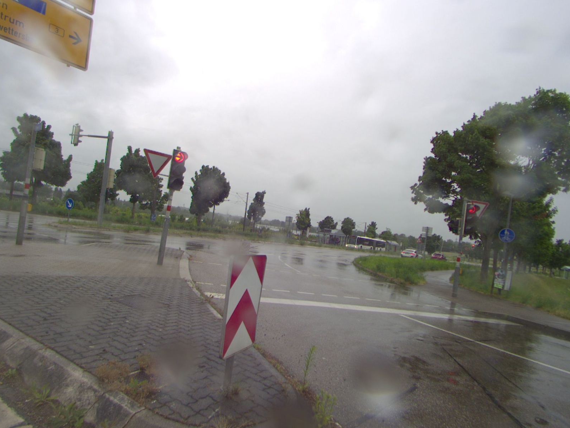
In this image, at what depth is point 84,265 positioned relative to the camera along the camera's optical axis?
26.4 ft

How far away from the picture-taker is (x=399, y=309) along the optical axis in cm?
932

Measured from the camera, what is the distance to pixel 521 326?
10.2 metres

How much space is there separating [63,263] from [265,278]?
560cm

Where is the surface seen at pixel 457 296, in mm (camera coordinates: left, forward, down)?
(-6528, 13691, 3012)

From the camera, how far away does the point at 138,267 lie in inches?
357

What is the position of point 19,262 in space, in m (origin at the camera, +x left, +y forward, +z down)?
(5.68, 7.17, 0.99)

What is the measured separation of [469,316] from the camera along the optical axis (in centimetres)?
1013

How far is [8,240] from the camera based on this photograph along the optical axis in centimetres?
1061

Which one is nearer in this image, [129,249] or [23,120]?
[129,249]

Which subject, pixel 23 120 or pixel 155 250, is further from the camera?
pixel 23 120

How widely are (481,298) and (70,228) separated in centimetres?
1970

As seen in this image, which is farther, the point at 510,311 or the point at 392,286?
the point at 392,286

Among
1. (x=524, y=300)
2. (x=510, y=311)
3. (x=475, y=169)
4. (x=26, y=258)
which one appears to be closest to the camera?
(x=26, y=258)

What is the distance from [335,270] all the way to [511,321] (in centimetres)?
846

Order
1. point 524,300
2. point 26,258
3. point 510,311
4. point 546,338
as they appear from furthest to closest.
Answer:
1. point 524,300
2. point 510,311
3. point 546,338
4. point 26,258

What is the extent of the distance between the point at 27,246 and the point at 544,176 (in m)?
20.3

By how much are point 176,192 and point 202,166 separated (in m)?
42.4

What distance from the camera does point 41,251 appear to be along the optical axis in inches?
359

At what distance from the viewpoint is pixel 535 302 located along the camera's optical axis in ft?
48.5

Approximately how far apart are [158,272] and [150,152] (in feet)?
10.8

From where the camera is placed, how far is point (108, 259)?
377 inches

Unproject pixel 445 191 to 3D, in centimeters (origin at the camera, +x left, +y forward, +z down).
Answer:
(-953, 2155, -127)
